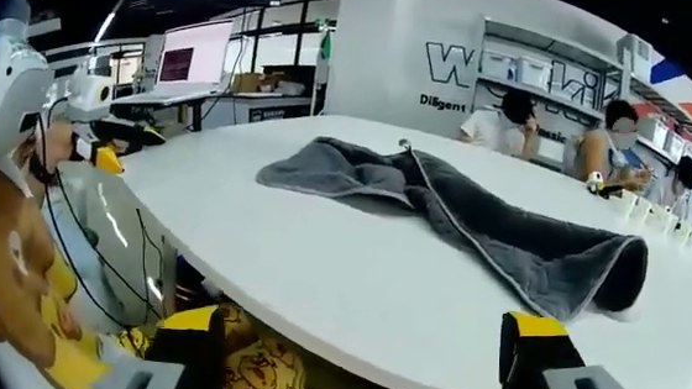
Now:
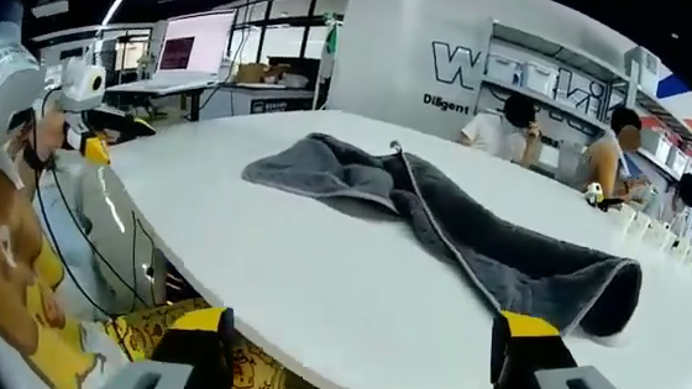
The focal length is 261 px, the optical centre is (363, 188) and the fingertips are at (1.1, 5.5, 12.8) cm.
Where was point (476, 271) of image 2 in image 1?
[493, 255]
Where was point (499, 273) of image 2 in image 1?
[515, 257]
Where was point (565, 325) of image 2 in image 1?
[579, 302]
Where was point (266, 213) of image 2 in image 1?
[285, 213]
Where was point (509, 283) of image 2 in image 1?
[525, 266]
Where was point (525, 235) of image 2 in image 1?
[535, 219]
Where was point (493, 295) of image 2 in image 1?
[511, 276]
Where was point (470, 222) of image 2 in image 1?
[483, 211]
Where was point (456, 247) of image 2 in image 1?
[472, 235]
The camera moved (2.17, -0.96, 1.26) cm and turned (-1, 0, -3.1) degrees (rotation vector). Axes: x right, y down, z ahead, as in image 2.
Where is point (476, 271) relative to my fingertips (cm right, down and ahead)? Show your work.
In image 1: (493, 255)
Lens distortion: too large to triangulate
Depth ≈ 26.4 cm
Right of the camera ≈ 12.7 cm
Down from the camera ≈ 9.3 cm
Offset = (right, down, depth) - fingertips = (12.7, 9.3, 26.4) - (1.1, 5.5, 12.8) = (11.6, 3.8, 13.6) cm
Between the fingers? no
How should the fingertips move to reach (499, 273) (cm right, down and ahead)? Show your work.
In image 1: (515, 257)
Lens distortion: large, but it mostly cancels out here
With the camera's turn undone = (515, 257) rotated by (1, 0, 3.1) degrees = (510, 260)
Parallax in y = 260 - 273 = -13 px
Pixels from centre = 260 - 188 = 72 px
Depth = (focal length × move down - pixels from centre × move ahead) / parallax = (261 × (-0.96) - 72 × 1.26) / (-13) = (-250.56 - 90.72) / (-13) = -341.28 / (-13) = 26.3 cm
Right of the camera ≈ 15.9 cm
Down from the camera ≈ 9.9 cm
Offset = (right, down, depth) - fingertips = (15.9, 9.9, 26.3) - (1.1, 5.5, 12.8) = (14.8, 4.4, 13.5) cm
Between the fingers? no
